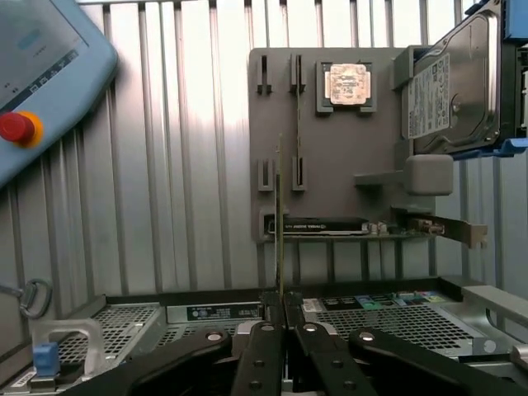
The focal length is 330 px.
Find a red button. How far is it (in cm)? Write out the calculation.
Position in the image: (17, 128)
Endpoints: (17, 114), (17, 142)
Apparent span = 142 - 114 = 28 px
Physical span ≈ 2.7 cm
Distance from the camera = focal length · physical span / apparent span = 330 · 2.7 / 28 = 31.8 cm
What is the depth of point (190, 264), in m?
0.370
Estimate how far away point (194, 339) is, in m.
0.098
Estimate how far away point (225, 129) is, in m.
0.367
